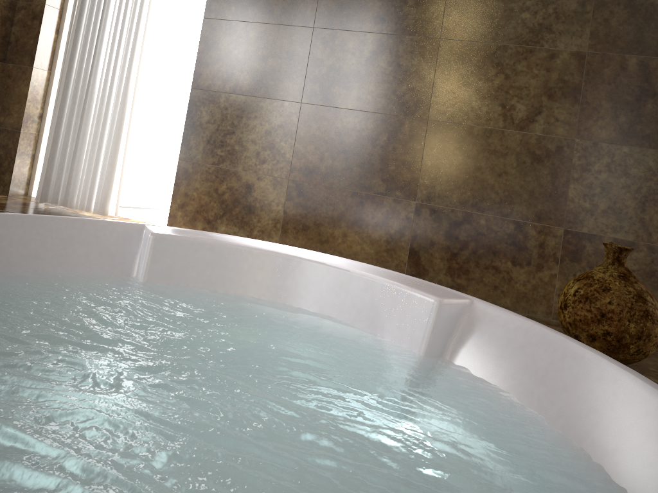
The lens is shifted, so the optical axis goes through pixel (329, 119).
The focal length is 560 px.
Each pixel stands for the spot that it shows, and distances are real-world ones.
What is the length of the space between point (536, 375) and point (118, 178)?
2255 mm

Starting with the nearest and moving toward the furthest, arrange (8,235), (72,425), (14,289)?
(72,425)
(14,289)
(8,235)

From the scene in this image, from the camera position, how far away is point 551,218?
2205 millimetres

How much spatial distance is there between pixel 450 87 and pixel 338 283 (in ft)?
3.81

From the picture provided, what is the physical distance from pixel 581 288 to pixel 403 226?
3.62 ft

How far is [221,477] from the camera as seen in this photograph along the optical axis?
0.70 m

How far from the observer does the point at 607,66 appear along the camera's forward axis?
2204 mm

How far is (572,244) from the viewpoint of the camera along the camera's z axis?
2174 mm

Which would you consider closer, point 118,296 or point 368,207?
point 118,296

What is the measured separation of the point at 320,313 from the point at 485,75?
1.30 meters

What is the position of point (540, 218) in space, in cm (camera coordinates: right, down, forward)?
(85, 40, 222)

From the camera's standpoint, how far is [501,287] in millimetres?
2233

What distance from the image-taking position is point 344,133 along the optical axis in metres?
2.49

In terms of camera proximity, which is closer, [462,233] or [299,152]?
[462,233]

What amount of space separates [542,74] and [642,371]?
4.17 ft

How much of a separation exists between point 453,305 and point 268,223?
136 centimetres

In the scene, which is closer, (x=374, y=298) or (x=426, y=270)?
(x=374, y=298)

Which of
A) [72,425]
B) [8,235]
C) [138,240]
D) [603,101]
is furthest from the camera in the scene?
[603,101]

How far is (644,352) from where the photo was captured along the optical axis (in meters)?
1.23

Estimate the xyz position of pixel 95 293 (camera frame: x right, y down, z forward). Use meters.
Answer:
(-0.57, 0.43, 1.35)

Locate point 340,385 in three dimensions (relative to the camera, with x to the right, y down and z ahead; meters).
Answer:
(0.02, 0.50, 1.04)

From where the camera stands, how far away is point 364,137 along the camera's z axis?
246 centimetres

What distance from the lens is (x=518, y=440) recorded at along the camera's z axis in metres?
0.93
